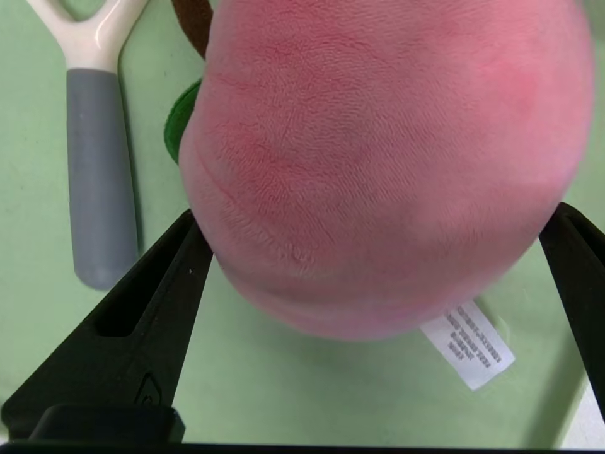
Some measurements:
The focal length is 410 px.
the spot at pixel x=346, y=226 observed depth ... 75 mm
the spot at pixel x=600, y=347 observed depth ... 79 mm
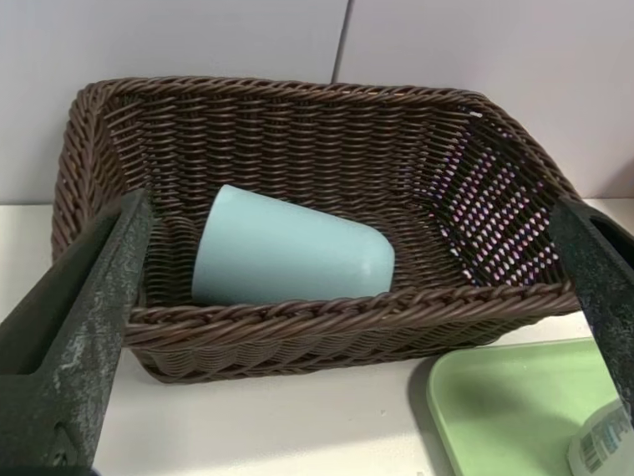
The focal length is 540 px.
the spot at pixel x=459, y=308 observed depth ... 252 mm
the spot at pixel x=198, y=5 observed depth ... 319 mm
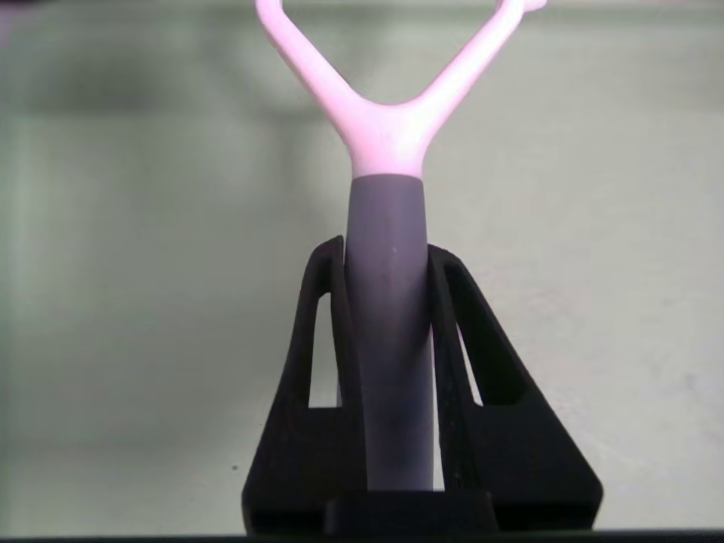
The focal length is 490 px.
the spot at pixel x=682, y=255 observed depth ... 200 mm
the spot at pixel x=602, y=470 observed depth ... 191 mm
